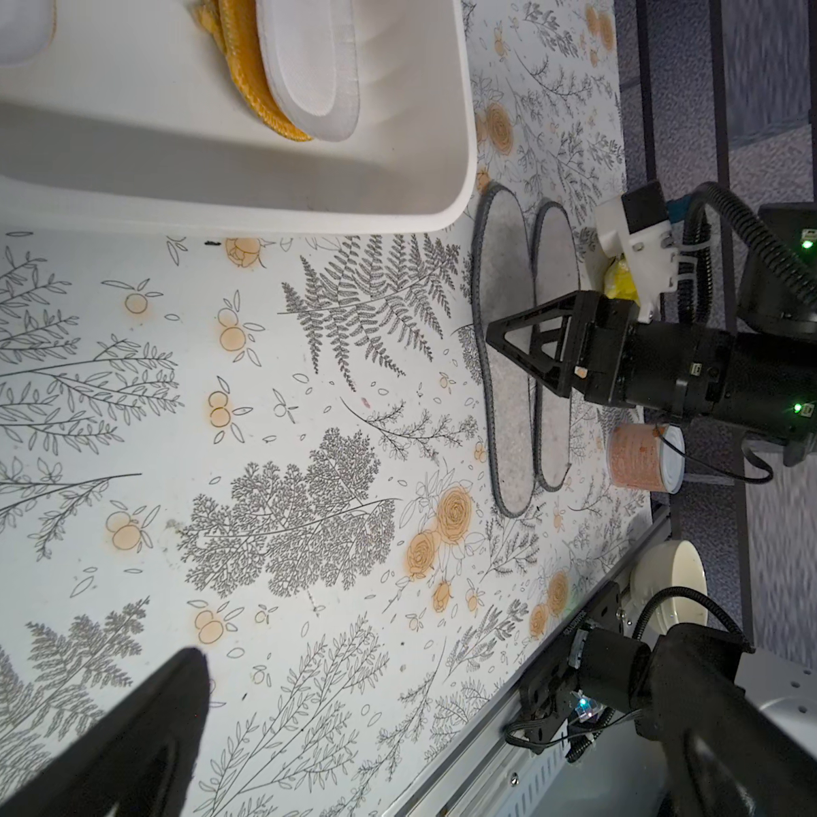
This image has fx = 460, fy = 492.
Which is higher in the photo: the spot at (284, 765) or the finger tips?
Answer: In the photo, the finger tips appear higher than the spot at (284, 765).
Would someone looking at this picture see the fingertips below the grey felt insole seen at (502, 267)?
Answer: Yes.
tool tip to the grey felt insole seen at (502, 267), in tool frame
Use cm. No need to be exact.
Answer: From the current fingertip position, the grey felt insole seen at (502, 267) is reached by moving 7 cm right, 1 cm up and 34 cm forward.
